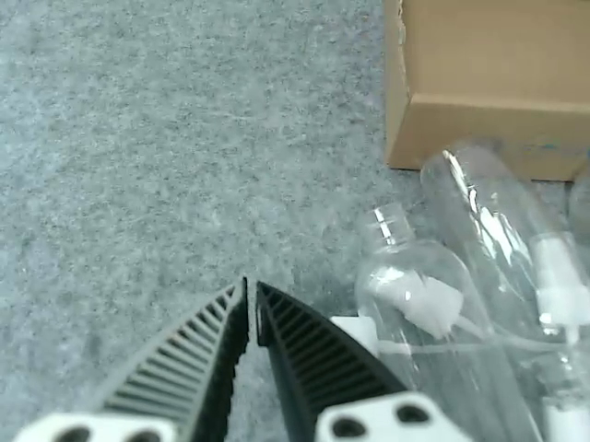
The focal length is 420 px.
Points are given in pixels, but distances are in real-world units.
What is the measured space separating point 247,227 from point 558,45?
0.224 meters

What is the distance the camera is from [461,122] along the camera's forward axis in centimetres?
18.4

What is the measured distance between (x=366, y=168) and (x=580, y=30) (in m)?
0.176

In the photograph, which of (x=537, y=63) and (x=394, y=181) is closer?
(x=394, y=181)

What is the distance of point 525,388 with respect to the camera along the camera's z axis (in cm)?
16.9

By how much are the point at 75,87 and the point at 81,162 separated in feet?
0.189

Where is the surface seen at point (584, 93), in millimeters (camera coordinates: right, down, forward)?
(168, -75, 239)

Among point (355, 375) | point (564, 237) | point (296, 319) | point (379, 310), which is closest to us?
point (355, 375)

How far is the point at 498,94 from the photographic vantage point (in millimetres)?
241

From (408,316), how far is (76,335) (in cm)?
14.4

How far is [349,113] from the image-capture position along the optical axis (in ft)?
0.784

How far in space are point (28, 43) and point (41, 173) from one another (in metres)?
0.110

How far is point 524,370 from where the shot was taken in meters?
0.172

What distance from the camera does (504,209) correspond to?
0.618 ft

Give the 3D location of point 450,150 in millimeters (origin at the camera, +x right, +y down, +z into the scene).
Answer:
(73, -33, 192)

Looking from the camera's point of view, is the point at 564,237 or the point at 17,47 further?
the point at 17,47

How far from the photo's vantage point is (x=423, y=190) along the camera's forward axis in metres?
0.201

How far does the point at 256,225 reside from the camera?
208 millimetres

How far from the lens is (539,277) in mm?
187

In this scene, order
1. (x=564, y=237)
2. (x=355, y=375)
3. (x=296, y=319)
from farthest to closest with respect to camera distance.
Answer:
(x=564, y=237) > (x=296, y=319) > (x=355, y=375)

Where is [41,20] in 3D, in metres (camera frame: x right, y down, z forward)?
(-0.171, -0.138, 0.282)

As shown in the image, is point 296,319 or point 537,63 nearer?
point 296,319

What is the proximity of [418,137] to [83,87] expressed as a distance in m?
0.199
